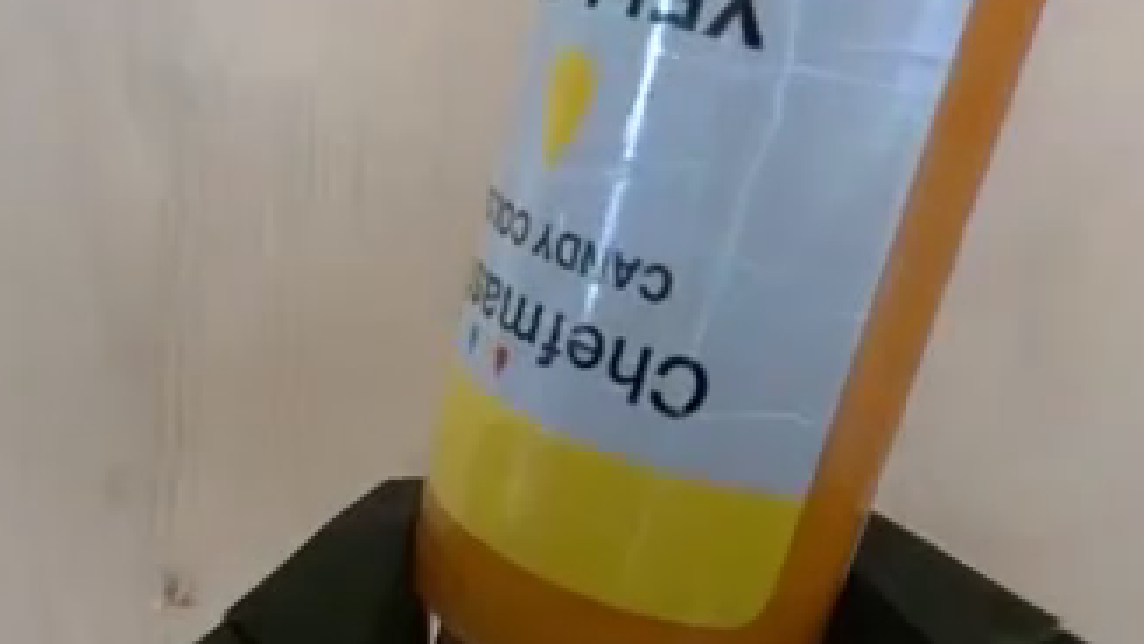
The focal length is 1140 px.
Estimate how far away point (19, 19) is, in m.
0.151
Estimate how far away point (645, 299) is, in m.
0.071
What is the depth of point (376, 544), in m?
0.089
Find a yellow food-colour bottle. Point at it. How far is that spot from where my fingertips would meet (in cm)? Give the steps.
Where the fingertips would meet: pixel (601, 535), depth ≈ 11.0 cm
Yellow food-colour bottle: pixel (771, 152), depth ≈ 6.7 cm
Forward = object depth - fingertip depth = 6.7 - 11.0 = -4.3 cm
Right of the fingertips ≈ 0.6 cm
Down from the fingertips ≈ -3.0 cm
Total distance = sqrt(forward^2 + right^2 + down^2) = sqrt((-4.3)^2 + 0.6^2 + (-3.0)^2) = 5.3 cm
